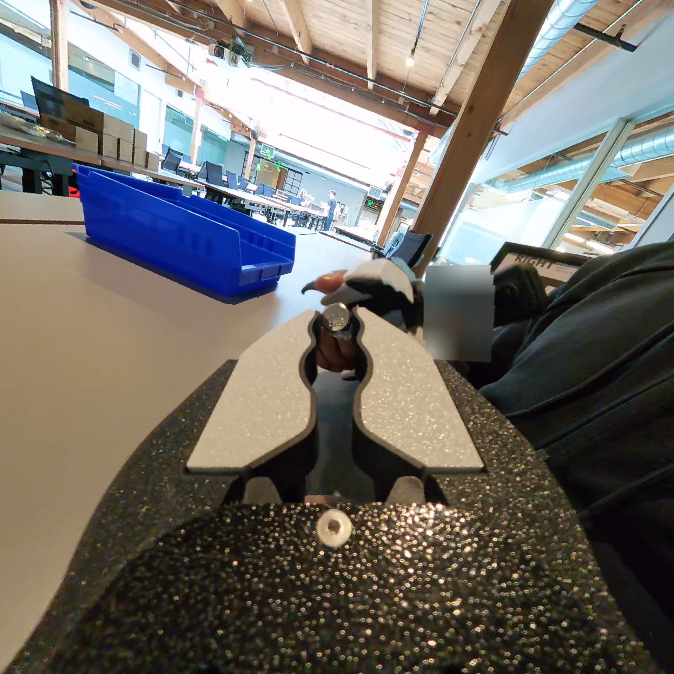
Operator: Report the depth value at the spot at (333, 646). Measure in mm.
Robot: about 38 millimetres
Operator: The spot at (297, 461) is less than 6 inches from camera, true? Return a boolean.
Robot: true
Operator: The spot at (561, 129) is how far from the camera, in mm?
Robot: about 3065 millimetres
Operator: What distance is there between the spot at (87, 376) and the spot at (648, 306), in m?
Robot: about 0.449 metres
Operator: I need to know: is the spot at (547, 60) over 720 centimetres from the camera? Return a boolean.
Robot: false
